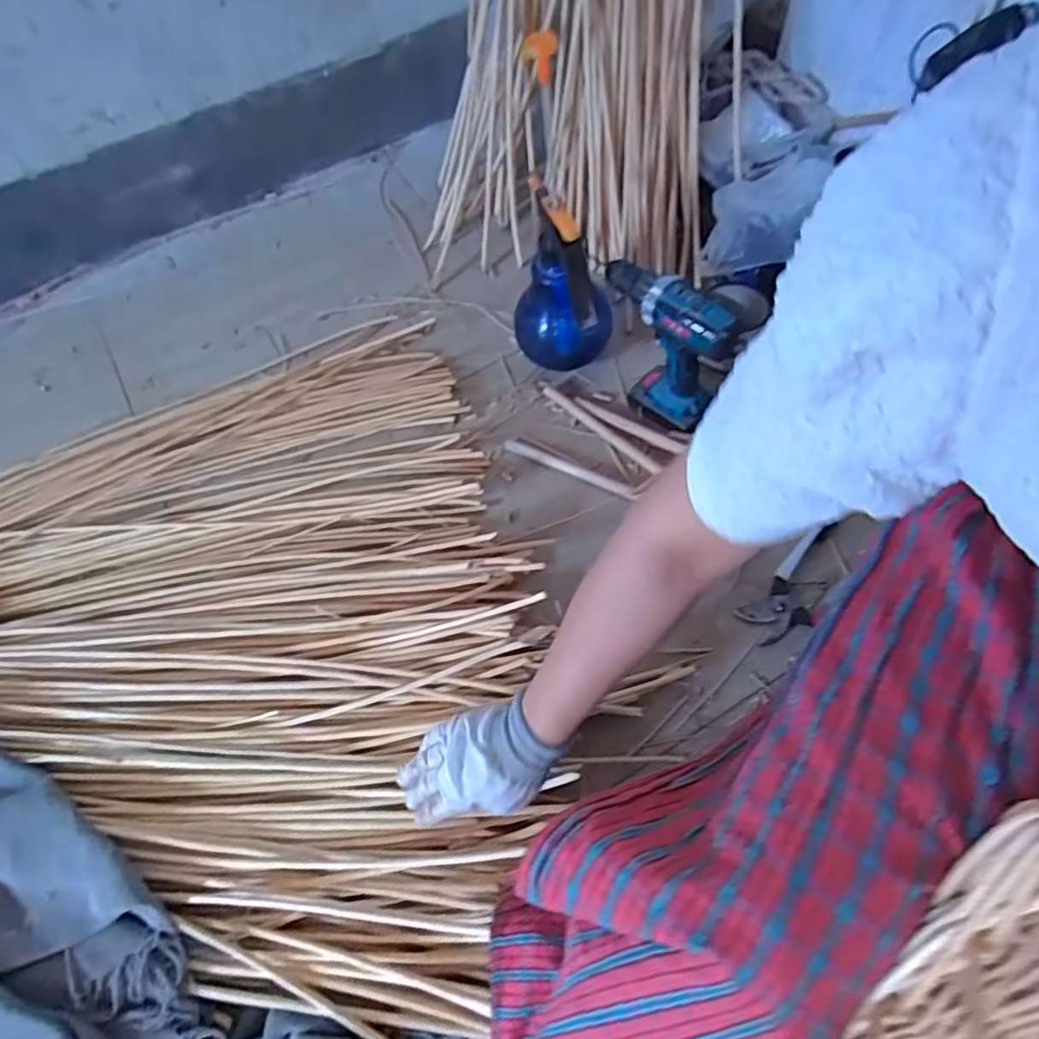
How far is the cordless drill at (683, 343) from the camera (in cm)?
87.7
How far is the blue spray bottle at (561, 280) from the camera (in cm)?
89.6
